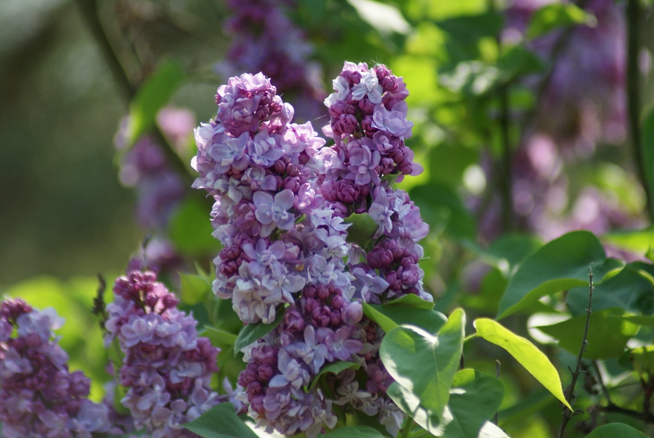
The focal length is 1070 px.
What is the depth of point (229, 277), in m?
0.510
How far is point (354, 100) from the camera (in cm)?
53.2
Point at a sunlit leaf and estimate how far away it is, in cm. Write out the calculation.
Position in the image: (425, 361)
Edges: (431, 424), (455, 310)
Span in the image = √((455 − 431)² + (424 − 310)²) = 116 px
Physical span ≈ 5.2 cm
Depth = focal length × physical span ÷ span in the image = 1070 × 5.2 ÷ 116 = 48.0 cm
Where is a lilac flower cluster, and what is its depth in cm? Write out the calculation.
Position in the image: (373, 196)
Edges: (366, 65), (392, 434)
Span in the image = √((392 − 366)² + (434 − 65)²) = 370 px
Physical span ≈ 18.3 cm
Depth = focal length × physical span ÷ span in the image = 1070 × 18.3 ÷ 370 = 52.9 cm
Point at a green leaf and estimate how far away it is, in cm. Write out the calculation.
Position in the image: (556, 270)
Edges: (500, 302), (602, 247)
Span in the image = √((602 − 500)² + (302 − 247)²) = 116 px
Physical span ≈ 6.5 cm
Depth = focal length × physical span ÷ span in the image = 1070 × 6.5 ÷ 116 = 60.0 cm
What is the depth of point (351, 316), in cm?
50.7
